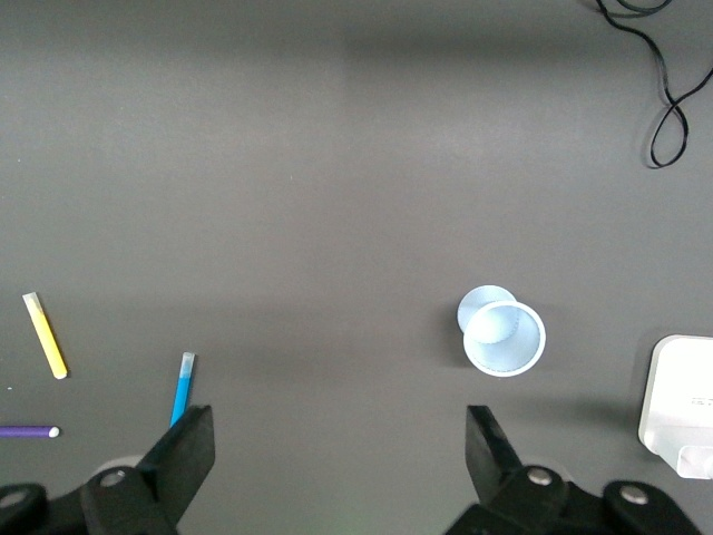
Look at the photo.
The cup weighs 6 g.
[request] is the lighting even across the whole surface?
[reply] No, the top edge is darker and there's a brighter band just below it.
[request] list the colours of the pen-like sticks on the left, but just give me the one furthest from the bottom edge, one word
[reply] Yellow
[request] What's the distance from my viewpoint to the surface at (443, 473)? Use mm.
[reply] From the viewpoint of this photo, the surface at (443, 473) is 627 mm away.
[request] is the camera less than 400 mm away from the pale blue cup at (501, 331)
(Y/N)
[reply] N
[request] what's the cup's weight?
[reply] 6 g
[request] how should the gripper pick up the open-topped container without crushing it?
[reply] Light grip on the sides
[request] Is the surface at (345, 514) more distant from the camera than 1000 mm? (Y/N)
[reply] N
